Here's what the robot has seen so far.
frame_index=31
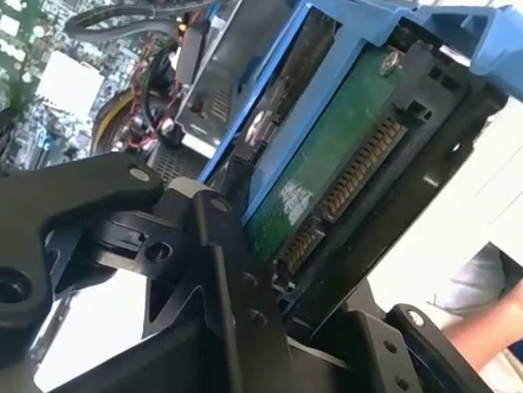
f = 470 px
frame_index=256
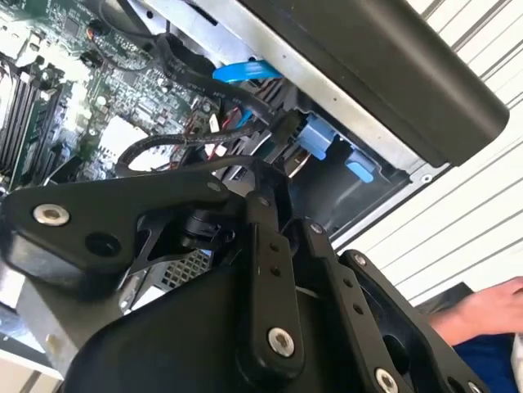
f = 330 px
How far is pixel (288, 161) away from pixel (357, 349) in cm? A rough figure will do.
12 cm
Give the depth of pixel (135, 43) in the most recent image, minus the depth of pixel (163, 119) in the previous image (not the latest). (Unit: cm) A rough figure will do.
-7 cm
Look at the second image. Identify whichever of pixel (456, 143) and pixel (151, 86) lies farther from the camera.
pixel (151, 86)
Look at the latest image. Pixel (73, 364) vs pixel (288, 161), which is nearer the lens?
pixel (73, 364)
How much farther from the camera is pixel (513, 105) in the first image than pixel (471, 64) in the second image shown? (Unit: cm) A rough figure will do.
16 cm
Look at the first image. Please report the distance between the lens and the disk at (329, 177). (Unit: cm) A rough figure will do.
10 cm
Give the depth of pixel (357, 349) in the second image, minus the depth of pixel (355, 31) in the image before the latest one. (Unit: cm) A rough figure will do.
-5 cm
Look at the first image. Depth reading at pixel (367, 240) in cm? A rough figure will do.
10 cm
